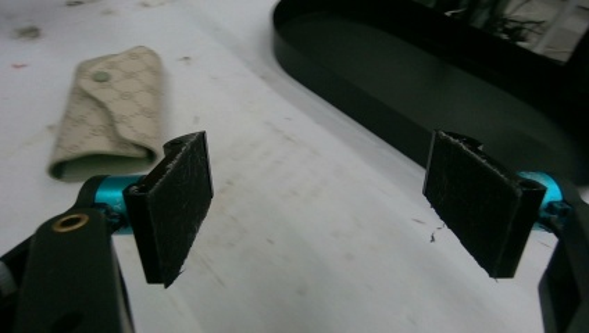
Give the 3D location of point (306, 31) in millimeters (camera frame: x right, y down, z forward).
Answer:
(13, -139, 310)

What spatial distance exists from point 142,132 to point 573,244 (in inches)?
8.34

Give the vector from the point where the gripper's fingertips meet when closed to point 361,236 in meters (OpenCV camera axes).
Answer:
(0.030, 0.034, 0.063)

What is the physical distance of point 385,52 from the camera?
296 millimetres

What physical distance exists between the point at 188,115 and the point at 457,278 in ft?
0.676

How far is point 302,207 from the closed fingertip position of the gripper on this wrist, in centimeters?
7.4

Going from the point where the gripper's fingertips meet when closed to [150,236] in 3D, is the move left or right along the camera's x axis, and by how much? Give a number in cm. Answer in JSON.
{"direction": "left", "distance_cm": 4.3}

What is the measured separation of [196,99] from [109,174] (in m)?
0.086

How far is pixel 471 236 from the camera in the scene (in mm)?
89

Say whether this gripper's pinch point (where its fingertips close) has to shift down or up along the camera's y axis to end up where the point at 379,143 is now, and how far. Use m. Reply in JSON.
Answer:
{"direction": "up", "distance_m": 0.023}

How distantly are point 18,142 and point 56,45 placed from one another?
12.4 cm

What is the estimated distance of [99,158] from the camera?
0.198 metres

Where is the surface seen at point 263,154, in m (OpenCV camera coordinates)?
(-0.021, -0.008, 0.208)

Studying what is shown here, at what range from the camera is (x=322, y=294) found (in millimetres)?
154

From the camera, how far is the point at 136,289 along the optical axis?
0.150 metres

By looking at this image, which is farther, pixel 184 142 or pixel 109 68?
pixel 109 68

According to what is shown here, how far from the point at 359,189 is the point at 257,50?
0.568 feet

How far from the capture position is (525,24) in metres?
1.554

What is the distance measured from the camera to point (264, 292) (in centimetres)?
15.3

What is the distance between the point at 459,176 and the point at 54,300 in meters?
0.103

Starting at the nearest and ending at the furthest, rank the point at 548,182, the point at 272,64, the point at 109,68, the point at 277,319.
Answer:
the point at 548,182, the point at 277,319, the point at 109,68, the point at 272,64

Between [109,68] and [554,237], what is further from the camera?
[109,68]

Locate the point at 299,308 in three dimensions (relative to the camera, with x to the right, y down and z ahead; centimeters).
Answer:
(0.3, 7.1, 14.9)

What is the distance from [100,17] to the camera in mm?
311

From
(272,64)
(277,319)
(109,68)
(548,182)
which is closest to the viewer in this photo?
(548,182)

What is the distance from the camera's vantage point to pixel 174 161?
85 mm

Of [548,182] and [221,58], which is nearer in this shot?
[548,182]
